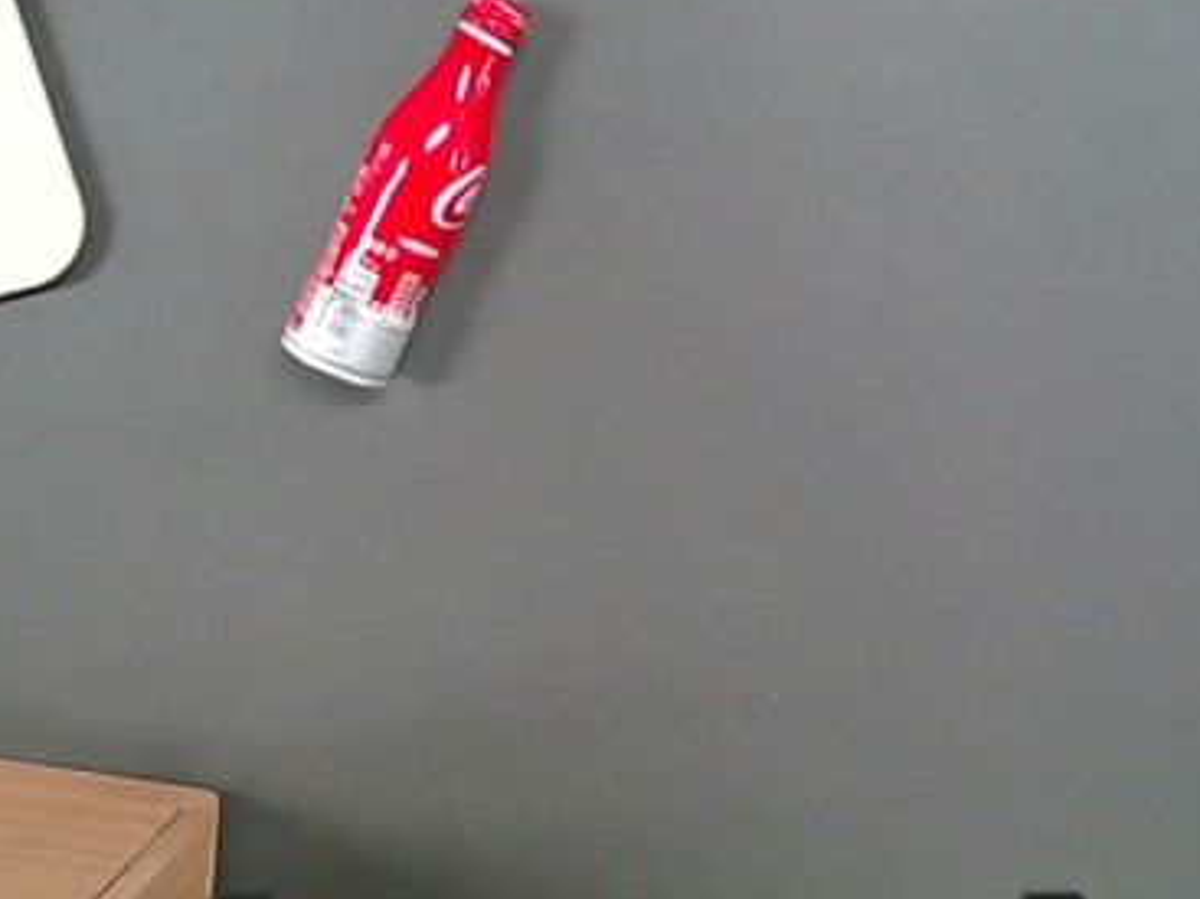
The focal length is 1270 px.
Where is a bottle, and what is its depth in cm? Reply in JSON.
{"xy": [426, 158], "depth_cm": 54.7}
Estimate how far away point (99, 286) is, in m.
0.599
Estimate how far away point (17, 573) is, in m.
0.623
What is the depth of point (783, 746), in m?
0.640
